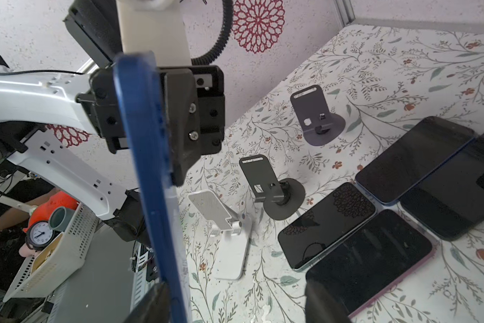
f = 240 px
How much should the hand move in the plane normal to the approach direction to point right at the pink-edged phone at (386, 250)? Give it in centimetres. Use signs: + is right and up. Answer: (+18.6, -13.6)
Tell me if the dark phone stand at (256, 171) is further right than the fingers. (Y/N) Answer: Y
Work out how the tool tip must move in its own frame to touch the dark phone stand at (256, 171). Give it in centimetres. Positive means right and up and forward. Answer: (+3.7, -10.7, +28.3)
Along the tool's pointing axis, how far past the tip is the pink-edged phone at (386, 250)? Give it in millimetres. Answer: 150
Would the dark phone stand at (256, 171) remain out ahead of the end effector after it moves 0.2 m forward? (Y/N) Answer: Y
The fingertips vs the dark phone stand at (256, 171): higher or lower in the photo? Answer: lower
